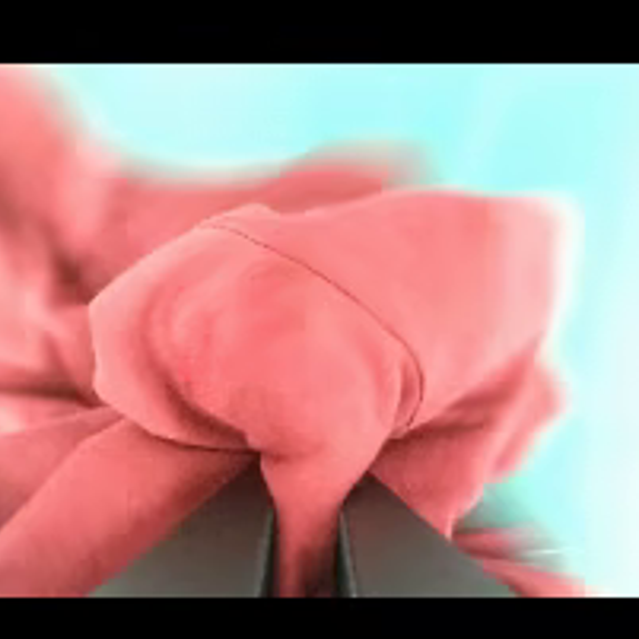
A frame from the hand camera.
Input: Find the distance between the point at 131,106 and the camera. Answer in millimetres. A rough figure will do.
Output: 292 mm
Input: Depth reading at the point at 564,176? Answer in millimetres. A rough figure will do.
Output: 297 mm
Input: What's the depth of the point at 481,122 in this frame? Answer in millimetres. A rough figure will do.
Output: 297 mm
